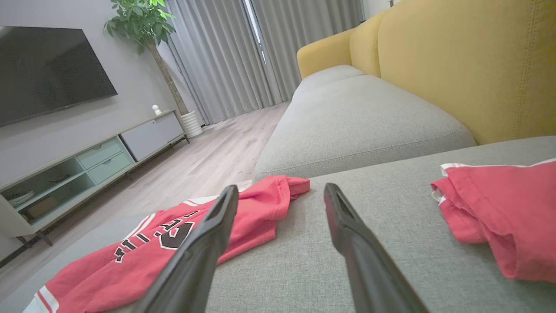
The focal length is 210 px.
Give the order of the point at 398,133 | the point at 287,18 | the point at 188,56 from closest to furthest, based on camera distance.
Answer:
the point at 398,133, the point at 287,18, the point at 188,56

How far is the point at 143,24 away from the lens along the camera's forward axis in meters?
2.585

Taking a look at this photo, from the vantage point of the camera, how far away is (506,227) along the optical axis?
15.4cm

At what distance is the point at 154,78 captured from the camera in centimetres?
304.6

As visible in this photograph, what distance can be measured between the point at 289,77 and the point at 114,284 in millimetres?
3552

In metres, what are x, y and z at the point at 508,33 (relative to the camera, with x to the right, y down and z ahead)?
(0.413, -0.254, 0.355)

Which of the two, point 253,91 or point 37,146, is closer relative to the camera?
point 37,146

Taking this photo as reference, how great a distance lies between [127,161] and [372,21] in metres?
2.393

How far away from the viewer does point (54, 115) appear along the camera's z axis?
6.094ft

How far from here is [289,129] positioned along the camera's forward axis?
76.2 cm

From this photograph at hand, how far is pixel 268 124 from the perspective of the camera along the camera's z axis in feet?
8.159

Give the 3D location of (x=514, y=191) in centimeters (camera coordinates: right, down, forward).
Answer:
(20.9, 1.5, 18.0)

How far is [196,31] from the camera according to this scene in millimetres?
3288

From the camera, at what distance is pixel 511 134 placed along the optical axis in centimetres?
41.4

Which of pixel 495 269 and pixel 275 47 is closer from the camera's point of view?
pixel 495 269

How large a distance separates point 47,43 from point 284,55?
2.680 meters

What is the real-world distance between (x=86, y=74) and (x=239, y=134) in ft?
5.388

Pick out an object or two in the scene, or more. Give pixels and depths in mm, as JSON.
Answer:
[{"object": "garment", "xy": [143, 248], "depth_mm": 283}, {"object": "red cloth", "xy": [499, 218], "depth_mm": 163}]
